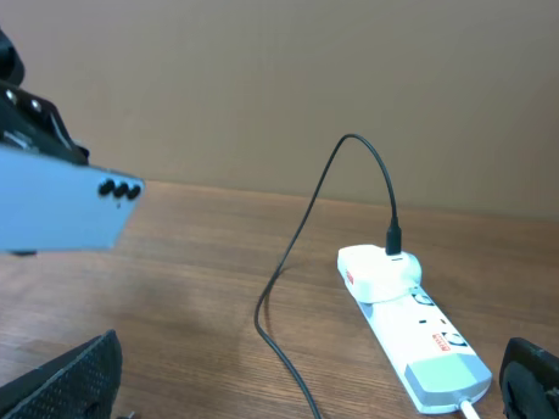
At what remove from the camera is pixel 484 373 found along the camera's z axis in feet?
0.937

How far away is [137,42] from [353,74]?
0.340m

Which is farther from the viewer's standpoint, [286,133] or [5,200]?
[286,133]

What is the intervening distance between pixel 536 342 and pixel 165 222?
18.49 inches

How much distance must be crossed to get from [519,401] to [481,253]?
44.6 centimetres

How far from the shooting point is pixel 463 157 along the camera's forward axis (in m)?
0.557

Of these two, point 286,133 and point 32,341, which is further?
point 286,133

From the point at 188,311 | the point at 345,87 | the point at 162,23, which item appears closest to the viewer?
the point at 188,311

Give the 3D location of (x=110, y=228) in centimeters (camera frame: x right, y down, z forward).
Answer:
(-13.5, 1.5, 32.9)

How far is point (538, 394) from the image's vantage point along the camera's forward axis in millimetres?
75

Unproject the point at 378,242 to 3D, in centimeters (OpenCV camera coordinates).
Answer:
(13.0, 4.4, 51.0)

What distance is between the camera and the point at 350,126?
586 mm

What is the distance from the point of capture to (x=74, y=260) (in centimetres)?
48.6

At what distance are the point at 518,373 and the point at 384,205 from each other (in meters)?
0.549

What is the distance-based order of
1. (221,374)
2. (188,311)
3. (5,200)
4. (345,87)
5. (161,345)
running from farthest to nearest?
(345,87)
(188,311)
(161,345)
(221,374)
(5,200)

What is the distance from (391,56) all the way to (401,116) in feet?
0.274

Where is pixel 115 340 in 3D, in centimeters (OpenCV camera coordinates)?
(-3.8, 3.1, 9.5)

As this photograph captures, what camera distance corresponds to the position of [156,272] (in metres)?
0.460

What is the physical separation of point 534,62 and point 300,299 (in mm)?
423

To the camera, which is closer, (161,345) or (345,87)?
(161,345)

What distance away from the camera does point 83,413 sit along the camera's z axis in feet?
0.277

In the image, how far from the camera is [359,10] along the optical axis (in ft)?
1.694

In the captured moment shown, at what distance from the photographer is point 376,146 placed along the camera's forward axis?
0.587m
